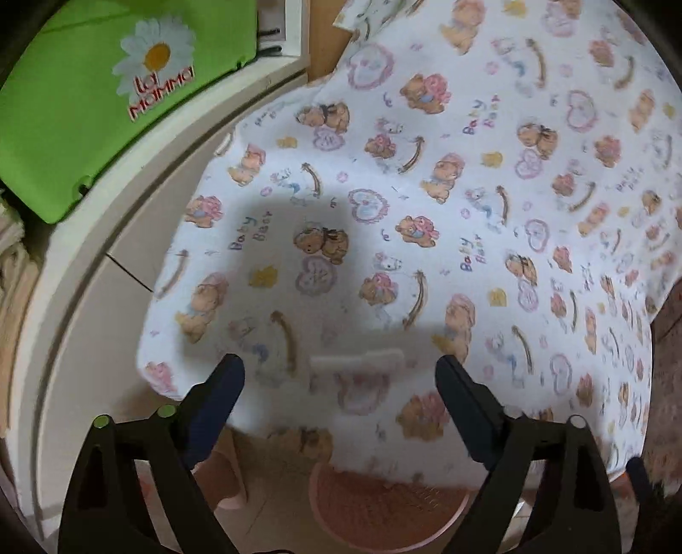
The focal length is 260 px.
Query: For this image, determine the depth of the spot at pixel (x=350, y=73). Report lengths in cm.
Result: 12.1 cm
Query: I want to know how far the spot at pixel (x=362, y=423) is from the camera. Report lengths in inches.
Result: 5.1 in
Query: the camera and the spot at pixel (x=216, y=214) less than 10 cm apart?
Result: no
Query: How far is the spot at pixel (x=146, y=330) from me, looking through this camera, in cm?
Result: 14.1 cm
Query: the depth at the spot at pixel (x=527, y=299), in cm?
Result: 17.1 cm
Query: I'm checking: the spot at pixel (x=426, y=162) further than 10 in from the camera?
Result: no
